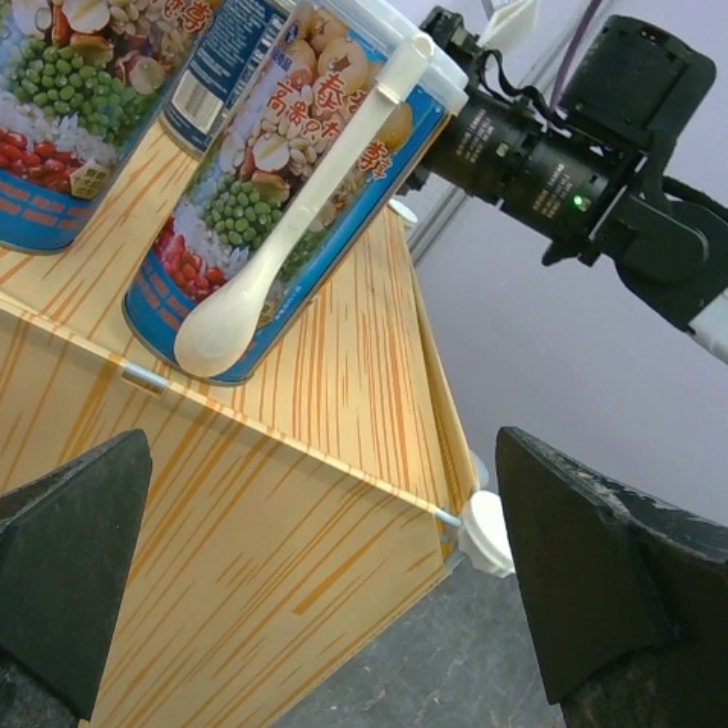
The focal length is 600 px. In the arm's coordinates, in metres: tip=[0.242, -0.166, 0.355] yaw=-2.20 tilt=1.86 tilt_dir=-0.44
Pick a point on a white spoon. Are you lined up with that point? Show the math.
White spoon: at (227, 320)
Spot straight below the gripper: (226, 564)
Error right in the picture ≈ -0.028 m
Error up in the picture ≈ 0.067 m
Picture right, in the arm's axes = (cos(yaw), sin(yaw)) = (cos(-2.20), sin(-2.20)) = (-0.589, -0.808)
Picture up, in the arm's axes = (-sin(yaw), cos(yaw)) = (0.808, -0.589)
Move = error right · picture right + error up · picture up = -0.028 · (-0.589, -0.808) + 0.067 · (0.808, -0.589) = (0.071, -0.017) m
Goal = tip + move = (0.242, -0.166) + (0.071, -0.017) = (0.313, -0.183) m
Distance to move = √(0.071² + (-0.017)²) = 0.073 m
Lined up (within 0.02 m)? 0.073 ≥ 0.02, so no
